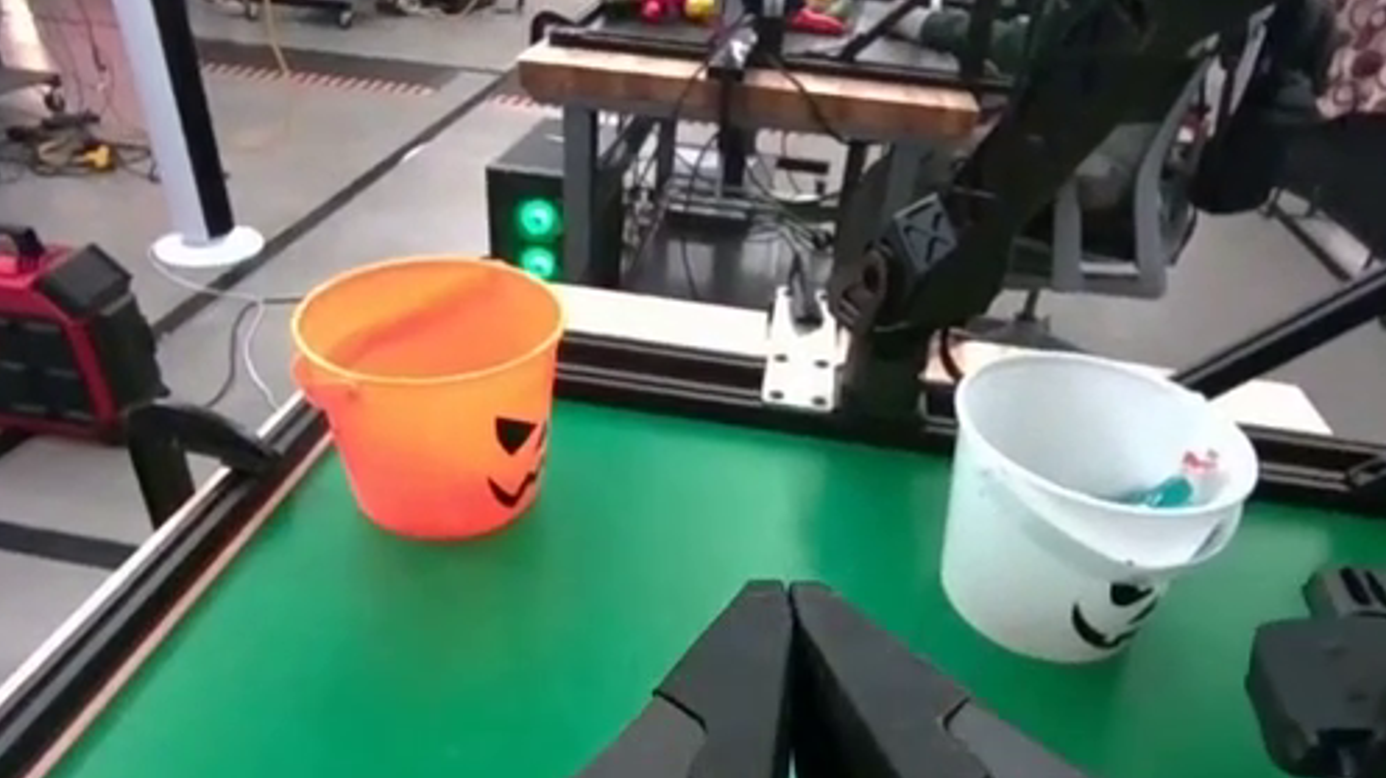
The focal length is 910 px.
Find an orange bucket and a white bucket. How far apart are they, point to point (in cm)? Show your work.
Orange bucket: pixel (436, 394), depth ≈ 44.1 cm
White bucket: pixel (1086, 534), depth ≈ 40.9 cm
Difference in the image plane ≈ 31.1 cm
Depth difference = 44.1 - 40.9 = 3.2 cm
Distance = √(difference in the image plane² + depth difference²) = √(31.1² + 3.2²) = 31.3 cm
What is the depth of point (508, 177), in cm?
209.5
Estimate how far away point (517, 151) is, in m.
2.159
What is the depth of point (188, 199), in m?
2.704
